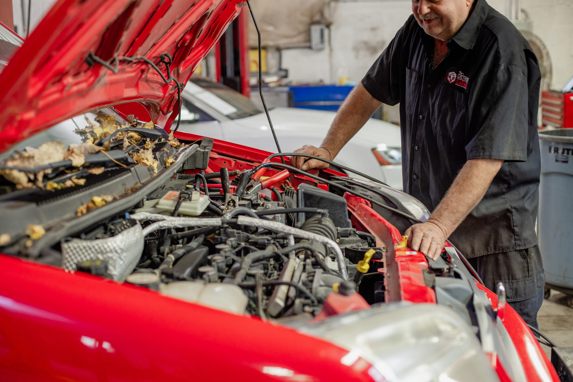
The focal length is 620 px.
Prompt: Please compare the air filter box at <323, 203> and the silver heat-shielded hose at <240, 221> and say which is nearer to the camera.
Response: The nearer one is the silver heat-shielded hose.

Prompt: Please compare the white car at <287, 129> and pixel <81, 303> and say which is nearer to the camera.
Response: The nearer one is pixel <81, 303>.

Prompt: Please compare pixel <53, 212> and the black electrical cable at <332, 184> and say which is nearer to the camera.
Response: The nearer one is pixel <53, 212>.

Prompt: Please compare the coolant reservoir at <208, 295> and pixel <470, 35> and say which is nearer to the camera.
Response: The nearer one is the coolant reservoir at <208, 295>.

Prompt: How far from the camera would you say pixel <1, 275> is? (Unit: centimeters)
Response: It's about 140.3 cm away.

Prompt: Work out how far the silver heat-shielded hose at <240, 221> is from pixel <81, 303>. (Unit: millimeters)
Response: About 536 mm apart.

